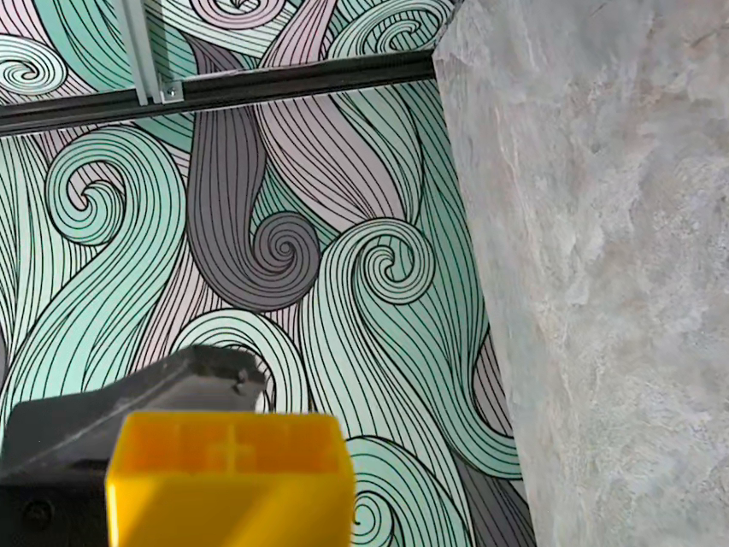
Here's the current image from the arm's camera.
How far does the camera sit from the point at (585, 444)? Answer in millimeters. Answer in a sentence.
The range from the camera to the point at (585, 444) is 585 mm.
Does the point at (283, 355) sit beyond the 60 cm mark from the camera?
yes
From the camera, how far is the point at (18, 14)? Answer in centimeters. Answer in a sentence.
The camera sees the point at (18, 14) at a depth of 56 cm.
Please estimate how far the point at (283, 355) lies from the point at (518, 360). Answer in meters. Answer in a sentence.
Between the point at (283, 355) and the point at (518, 360), the distance is 0.27 m.
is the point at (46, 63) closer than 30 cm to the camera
no
